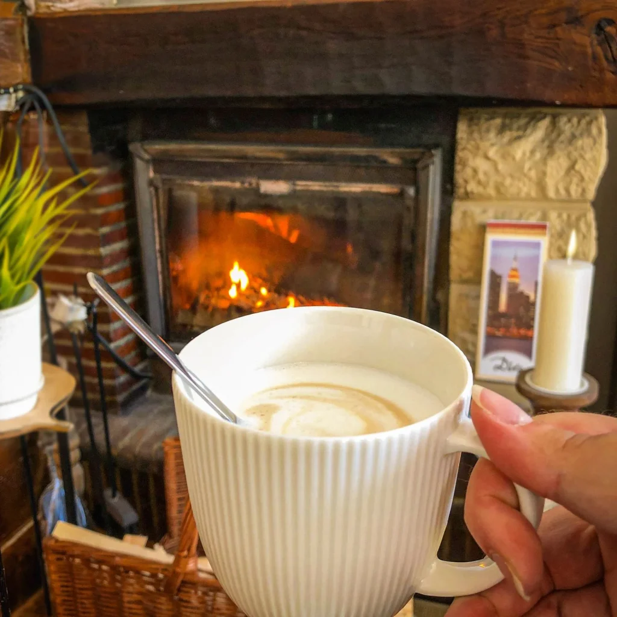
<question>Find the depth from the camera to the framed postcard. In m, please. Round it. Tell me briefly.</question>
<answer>About 1.3 m.</answer>
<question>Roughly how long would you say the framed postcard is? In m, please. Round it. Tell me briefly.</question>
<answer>Approximately 0.2 m.</answer>
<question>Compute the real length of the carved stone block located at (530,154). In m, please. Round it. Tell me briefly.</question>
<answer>Best guess, 0.2 m.</answer>
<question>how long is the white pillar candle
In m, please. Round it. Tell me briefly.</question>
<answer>Roughly 0.2 m at its longest.</answer>
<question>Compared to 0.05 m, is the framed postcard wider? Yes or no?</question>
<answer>Yes</answer>
